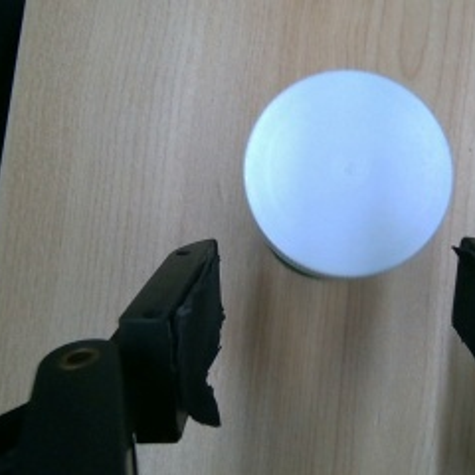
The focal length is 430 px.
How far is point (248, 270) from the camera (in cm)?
13.2
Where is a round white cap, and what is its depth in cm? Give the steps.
Location: (347, 157)
Edge pixels: (244, 174), (452, 174)
Size in pixels = 452 - 244 = 208 px
Actual size: about 3.9 cm
Distance from the camera = focal length * actual size / size in pixels = 430 * 3.9 / 208 = 8.1 cm
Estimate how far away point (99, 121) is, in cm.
13.6
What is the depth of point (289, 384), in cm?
13.0
